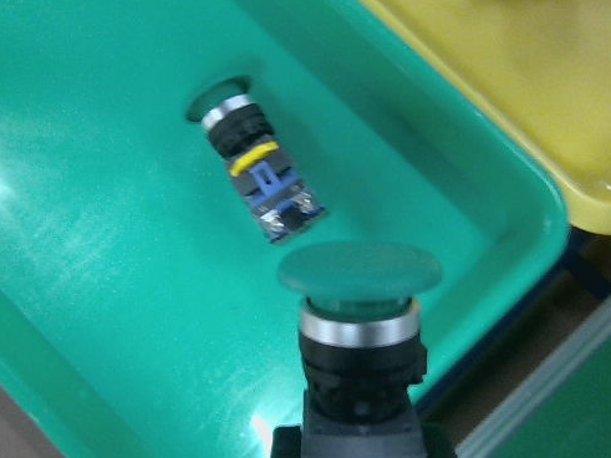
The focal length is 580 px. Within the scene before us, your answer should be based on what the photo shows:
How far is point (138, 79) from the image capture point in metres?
0.303

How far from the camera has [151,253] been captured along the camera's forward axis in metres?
0.297

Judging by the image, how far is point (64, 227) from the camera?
303mm

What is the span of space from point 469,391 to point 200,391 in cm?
13.4

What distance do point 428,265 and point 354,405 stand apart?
1.48 inches

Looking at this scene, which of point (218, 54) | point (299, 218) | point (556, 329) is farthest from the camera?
point (218, 54)

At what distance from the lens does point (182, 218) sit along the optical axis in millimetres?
297

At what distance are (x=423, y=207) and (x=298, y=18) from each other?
0.111 m

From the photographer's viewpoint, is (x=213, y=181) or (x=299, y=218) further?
(x=213, y=181)

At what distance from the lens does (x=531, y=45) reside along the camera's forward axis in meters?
0.287

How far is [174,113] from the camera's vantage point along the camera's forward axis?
299 millimetres

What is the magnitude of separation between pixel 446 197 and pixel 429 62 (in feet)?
0.207

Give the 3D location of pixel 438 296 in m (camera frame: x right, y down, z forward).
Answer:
(0.065, 0.033, 0.279)

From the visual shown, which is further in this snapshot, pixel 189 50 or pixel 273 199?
pixel 189 50

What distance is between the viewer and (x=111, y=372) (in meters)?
0.296

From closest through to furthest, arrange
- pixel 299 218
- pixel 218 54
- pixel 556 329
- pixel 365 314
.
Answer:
pixel 365 314, pixel 299 218, pixel 556 329, pixel 218 54

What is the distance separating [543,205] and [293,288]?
16.2 centimetres

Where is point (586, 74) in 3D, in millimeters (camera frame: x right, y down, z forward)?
(138, -76, 284)

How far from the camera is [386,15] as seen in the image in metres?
0.278

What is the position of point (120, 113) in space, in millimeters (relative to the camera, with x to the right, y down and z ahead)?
(-96, -59, 303)

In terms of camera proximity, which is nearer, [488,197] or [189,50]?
[488,197]

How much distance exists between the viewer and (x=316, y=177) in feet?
0.947

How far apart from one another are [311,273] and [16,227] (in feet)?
0.756
